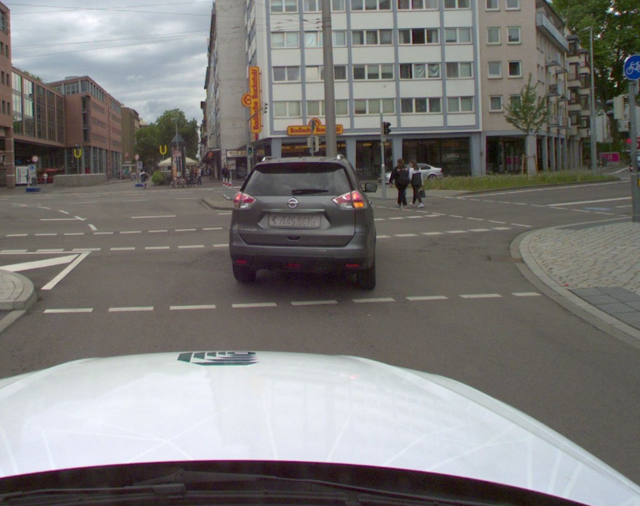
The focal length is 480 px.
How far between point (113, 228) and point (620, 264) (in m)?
10.5

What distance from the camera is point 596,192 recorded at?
2228 centimetres

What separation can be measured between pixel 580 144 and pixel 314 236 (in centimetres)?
6946

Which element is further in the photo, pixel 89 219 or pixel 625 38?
pixel 625 38

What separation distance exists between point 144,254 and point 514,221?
10016 mm

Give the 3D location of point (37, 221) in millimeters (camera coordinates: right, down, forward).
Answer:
(-8868, -831, 13587)

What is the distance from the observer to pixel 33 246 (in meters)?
8.89

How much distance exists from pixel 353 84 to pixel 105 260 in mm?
34519

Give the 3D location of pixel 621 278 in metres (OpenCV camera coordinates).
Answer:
(3.73, 0.23, 7.37)

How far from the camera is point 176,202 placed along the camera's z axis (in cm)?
2304

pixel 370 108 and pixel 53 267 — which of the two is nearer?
pixel 53 267

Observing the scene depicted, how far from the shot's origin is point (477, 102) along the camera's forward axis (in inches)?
1635

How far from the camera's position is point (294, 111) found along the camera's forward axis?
38.1 meters

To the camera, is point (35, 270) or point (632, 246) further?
point (632, 246)

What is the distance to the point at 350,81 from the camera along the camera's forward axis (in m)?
38.6

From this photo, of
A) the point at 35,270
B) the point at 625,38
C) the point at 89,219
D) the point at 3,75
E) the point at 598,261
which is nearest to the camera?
the point at 35,270

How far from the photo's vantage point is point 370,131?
39.7 meters

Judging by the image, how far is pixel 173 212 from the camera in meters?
17.1

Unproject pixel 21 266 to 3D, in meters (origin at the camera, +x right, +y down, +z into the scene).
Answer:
(-4.80, 0.29, 7.00)

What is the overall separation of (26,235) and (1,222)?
4150 millimetres

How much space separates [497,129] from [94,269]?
41.3 metres

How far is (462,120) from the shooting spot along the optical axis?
4150cm

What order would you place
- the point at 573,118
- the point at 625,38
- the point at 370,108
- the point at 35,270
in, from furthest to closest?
the point at 625,38 → the point at 573,118 → the point at 370,108 → the point at 35,270
